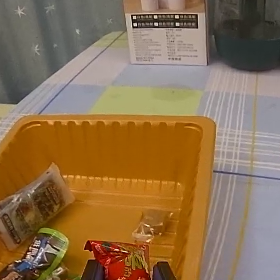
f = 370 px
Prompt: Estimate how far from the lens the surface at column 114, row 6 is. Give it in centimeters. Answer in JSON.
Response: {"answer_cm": 85.5}

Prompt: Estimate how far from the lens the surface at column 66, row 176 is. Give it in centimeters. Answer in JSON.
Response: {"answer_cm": 41.7}

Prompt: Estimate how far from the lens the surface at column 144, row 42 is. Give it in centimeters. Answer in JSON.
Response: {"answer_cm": 62.7}

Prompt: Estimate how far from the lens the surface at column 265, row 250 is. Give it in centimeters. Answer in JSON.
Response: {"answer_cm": 30.5}

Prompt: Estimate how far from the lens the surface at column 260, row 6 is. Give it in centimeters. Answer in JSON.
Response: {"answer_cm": 53.1}

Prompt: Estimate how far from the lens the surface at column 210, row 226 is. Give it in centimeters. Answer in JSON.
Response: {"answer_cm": 33.7}

